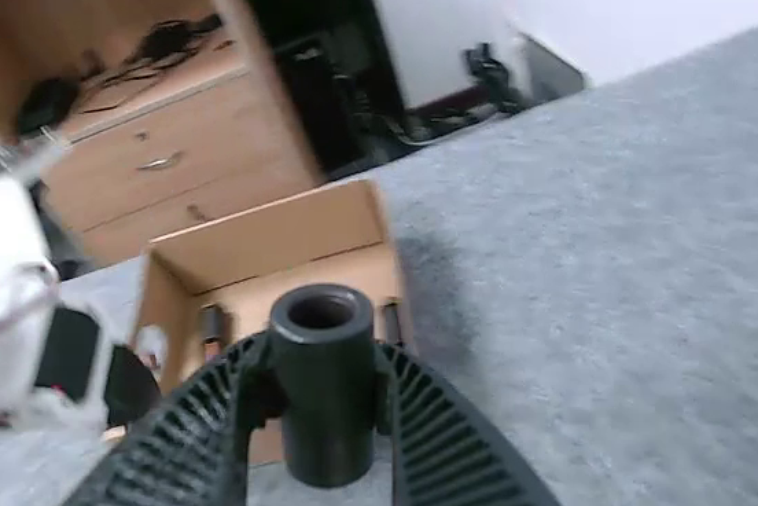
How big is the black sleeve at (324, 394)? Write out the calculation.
Actual size: about 4.3 cm
Opposite edges: (317, 283), (331, 486)
Size in pixels = sqrt((331 - 317)^2 + (486 - 283)^2) = 203 px
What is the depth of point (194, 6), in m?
1.47
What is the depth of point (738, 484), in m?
0.30
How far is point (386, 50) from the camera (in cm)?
161.4
